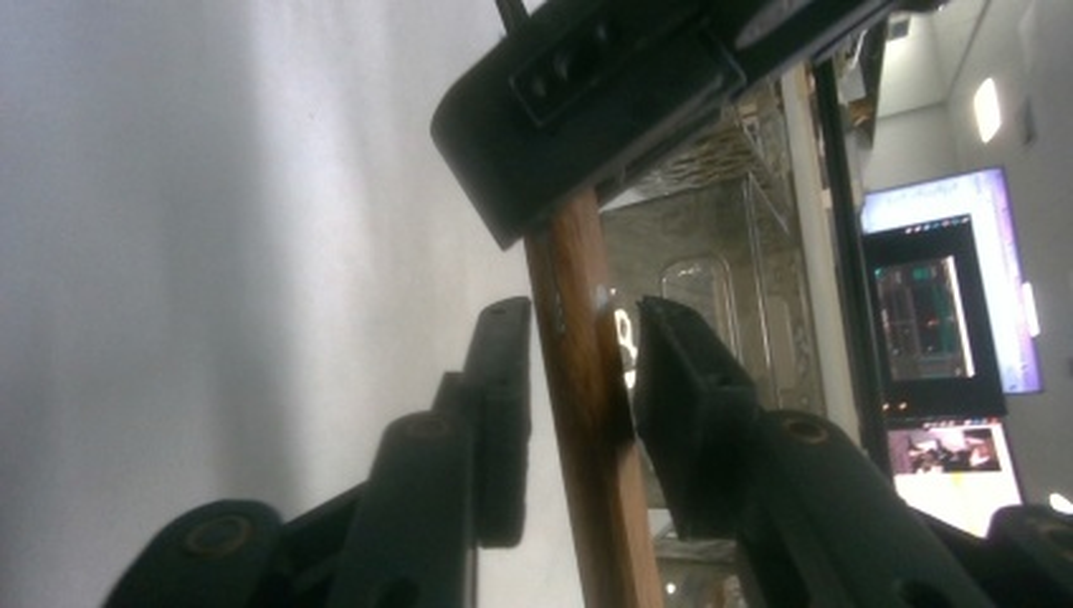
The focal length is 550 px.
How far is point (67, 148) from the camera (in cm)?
9.0
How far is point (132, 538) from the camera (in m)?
0.091
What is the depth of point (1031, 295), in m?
2.953
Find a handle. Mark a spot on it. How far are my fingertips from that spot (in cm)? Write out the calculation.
Where the fingertips would meet: pixel (579, 336), depth ≈ 11.2 cm
Handle: pixel (588, 419), depth ≈ 7.8 cm
Ahead = object depth − fingertip depth = 7.8 − 11.2 = -3.4 cm
Right of the fingertips ≈ -0.1 cm
Down from the fingertips ≈ 1.0 cm
Distance = √(ahead² + right² + down²) = √((-3.4)² + (-0.1)² + 1.0²) = 3.5 cm
